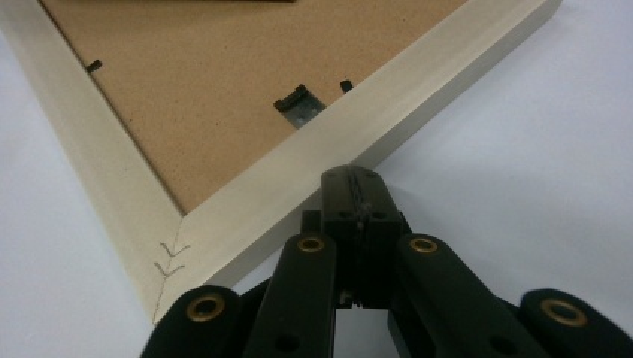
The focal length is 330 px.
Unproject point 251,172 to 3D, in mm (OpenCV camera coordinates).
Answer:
(-19, -2, 94)

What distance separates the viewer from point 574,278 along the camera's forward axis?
3.97 inches

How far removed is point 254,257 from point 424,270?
0.05 meters

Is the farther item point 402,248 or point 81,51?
point 81,51

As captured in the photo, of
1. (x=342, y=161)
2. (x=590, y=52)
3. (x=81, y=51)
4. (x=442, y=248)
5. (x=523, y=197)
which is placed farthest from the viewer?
(x=81, y=51)

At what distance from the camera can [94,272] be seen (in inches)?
4.82

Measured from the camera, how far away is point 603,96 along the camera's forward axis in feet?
0.42

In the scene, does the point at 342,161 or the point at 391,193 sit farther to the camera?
the point at 391,193

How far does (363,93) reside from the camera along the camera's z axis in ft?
0.36

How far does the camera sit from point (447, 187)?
0.12 m

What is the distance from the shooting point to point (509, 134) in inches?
4.94

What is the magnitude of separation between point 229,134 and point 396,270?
0.07 m

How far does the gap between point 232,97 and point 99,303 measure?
90mm

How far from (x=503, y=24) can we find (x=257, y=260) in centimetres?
12.6

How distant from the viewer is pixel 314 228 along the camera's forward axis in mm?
85

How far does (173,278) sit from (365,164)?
6.4cm

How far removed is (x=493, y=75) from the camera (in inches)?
5.46

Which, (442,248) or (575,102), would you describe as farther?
(575,102)

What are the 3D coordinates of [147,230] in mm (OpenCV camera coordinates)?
(-56, 17, 107)

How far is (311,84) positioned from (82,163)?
0.09 meters

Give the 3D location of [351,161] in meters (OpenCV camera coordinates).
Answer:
(0.010, -0.005, 0.091)

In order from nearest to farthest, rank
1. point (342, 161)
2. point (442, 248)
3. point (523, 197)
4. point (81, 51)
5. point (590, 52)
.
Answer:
1. point (442, 248)
2. point (342, 161)
3. point (523, 197)
4. point (590, 52)
5. point (81, 51)

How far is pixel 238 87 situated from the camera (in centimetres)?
12.7
